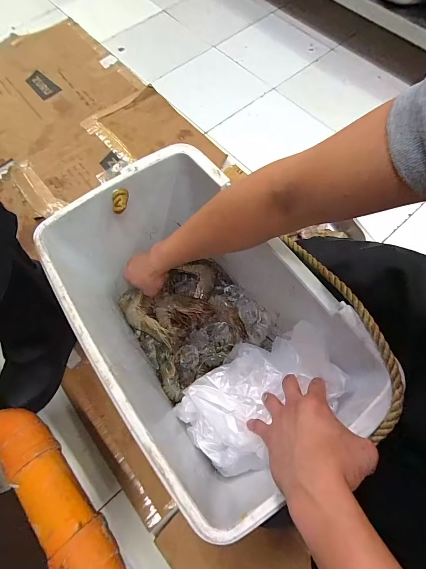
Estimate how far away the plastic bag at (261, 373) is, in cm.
41.7
